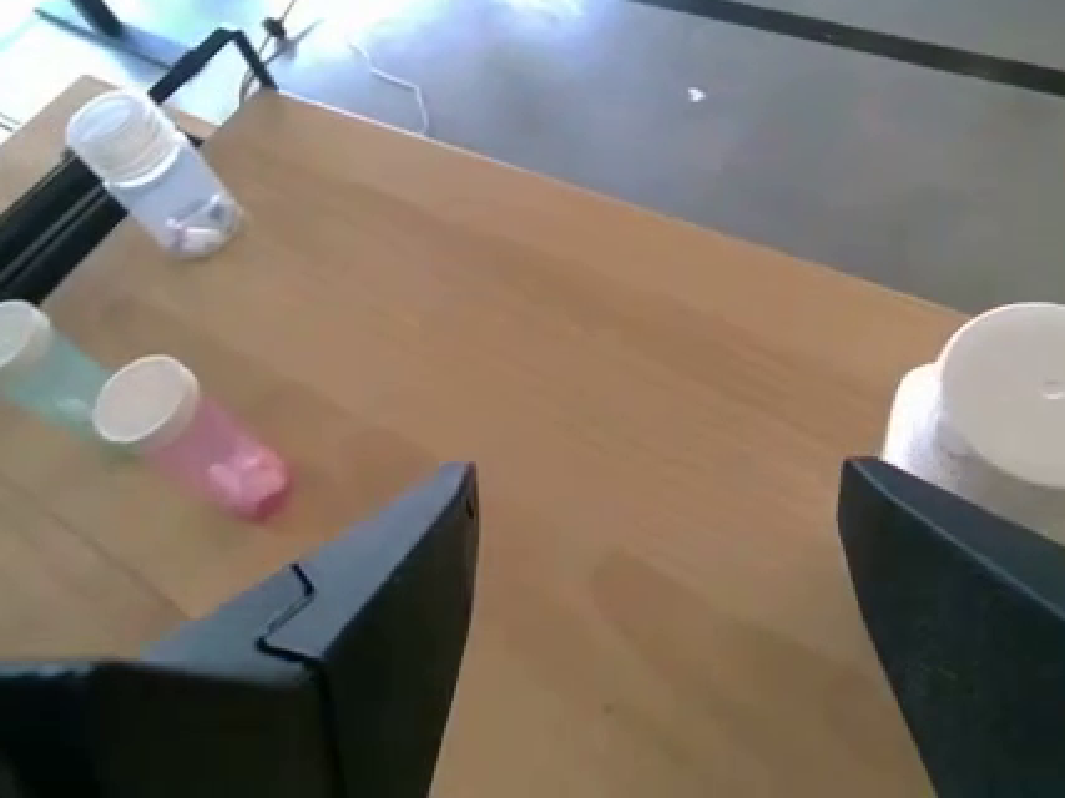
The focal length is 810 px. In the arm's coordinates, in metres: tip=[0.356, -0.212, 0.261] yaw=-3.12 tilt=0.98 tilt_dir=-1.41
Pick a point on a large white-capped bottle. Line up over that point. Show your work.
Large white-capped bottle: at (1041, 425)
Spot straight below the gripper: (735, 687)
Offset right in the picture ≈ 0.063 m
Offset up in the picture ≈ 0.023 m
Picture right, in the arm's axes = (cos(yaw), sin(yaw)) = (cos(-3.12), sin(-3.12)) = (-1.000, -0.022)
Picture up, in the arm's axes = (-sin(yaw), cos(yaw)) = (0.022, -1.000)
Move = offset right × picture right + offset up × picture up = 0.063 × (-1.000, -0.022) + 0.023 × (0.022, -1.000) = (-0.062, -0.024) m
Goal = tip + move = (0.356, -0.212) + (-0.062, -0.024) = (0.294, -0.236) m
Length of the move = √((-0.062)² + (-0.024)²) = 0.066 m
Lined up to begin with (within 0.02 m)? 0.066 ≥ 0.02, so no
